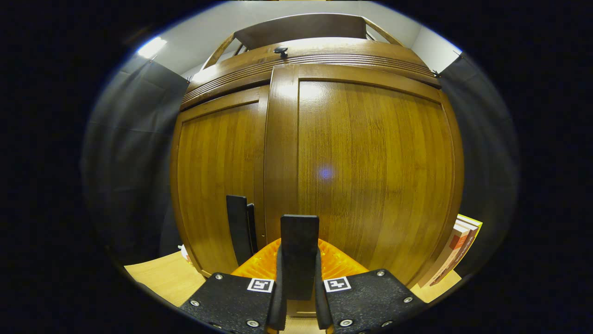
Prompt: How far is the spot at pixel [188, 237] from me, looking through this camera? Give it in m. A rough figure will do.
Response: It's roughly 0.20 m from the lens.

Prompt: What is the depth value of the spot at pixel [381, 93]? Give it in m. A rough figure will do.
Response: I'd estimate 0.14 m.

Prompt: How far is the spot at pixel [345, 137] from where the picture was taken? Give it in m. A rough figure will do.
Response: Somewhere near 0.14 m.

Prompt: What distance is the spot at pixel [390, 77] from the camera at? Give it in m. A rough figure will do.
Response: 0.13 m from the camera.

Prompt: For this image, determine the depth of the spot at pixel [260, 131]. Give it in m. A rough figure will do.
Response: The spot at pixel [260, 131] sits about 0.16 m away.

